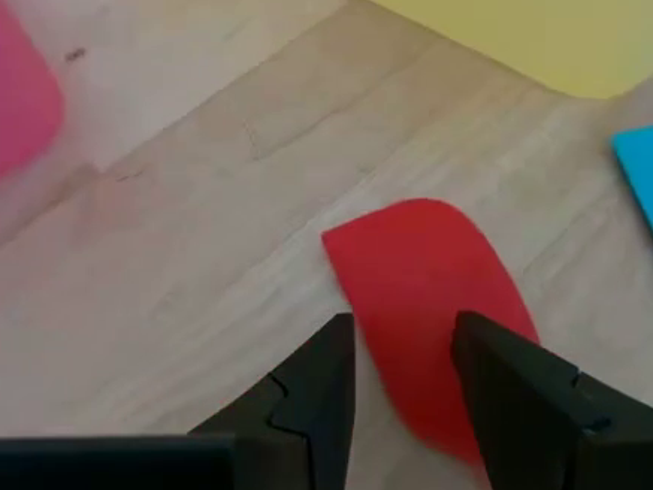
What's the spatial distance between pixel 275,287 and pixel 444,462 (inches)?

I'd say 2.2 in.

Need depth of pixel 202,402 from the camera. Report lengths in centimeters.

Estimated at 11.1 cm.

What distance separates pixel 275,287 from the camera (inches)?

Maybe 4.7 in.

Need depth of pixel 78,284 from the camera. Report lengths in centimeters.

It's roughly 12.0 cm from the lens.

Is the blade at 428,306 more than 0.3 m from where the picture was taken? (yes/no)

No.

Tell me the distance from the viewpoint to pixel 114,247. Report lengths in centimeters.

I'd estimate 12.2 cm.

